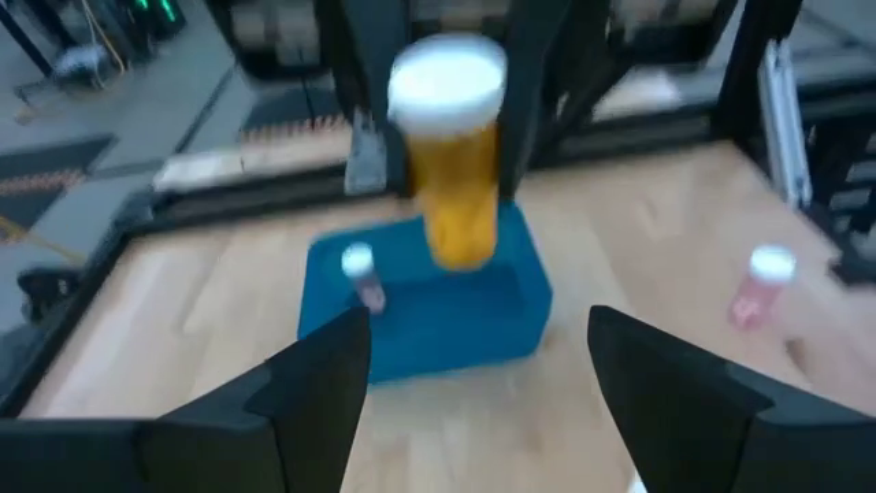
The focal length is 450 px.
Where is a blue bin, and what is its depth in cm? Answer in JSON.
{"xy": [440, 301], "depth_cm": 40.3}
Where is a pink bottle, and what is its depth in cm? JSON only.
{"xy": [771, 264], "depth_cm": 30.3}
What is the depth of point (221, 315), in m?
0.432
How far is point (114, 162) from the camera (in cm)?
254.3
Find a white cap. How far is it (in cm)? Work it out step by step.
Location: (445, 93)
Opposite edges: (389, 84), (504, 84)
Size in the image = 504 - 389 = 115 px
Real size: about 2.7 cm
Depth = focal length * real size / size in the image = 450 * 2.7 / 115 = 10.6 cm
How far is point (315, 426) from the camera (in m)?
0.073
